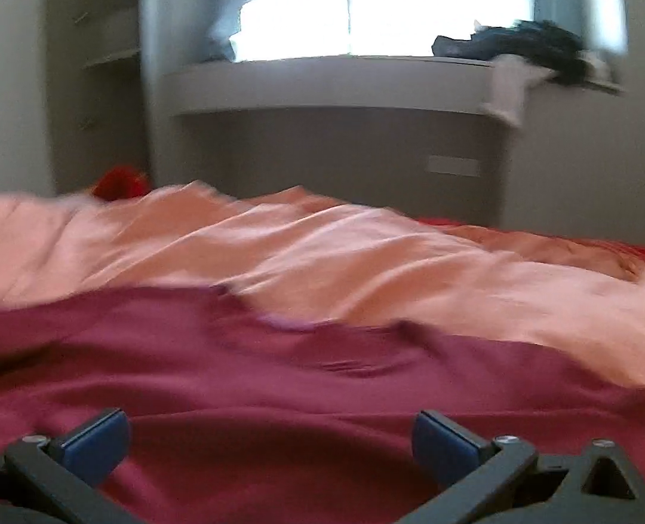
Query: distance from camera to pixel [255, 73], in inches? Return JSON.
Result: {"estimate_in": 65.3}
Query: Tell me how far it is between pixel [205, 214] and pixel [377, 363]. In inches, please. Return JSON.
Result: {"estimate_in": 16.8}
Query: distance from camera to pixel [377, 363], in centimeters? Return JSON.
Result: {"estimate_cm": 31.4}
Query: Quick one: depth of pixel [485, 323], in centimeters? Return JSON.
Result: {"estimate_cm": 36.6}
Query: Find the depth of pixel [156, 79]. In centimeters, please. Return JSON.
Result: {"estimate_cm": 159.4}
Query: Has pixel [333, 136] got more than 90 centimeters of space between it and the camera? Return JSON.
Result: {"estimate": true}
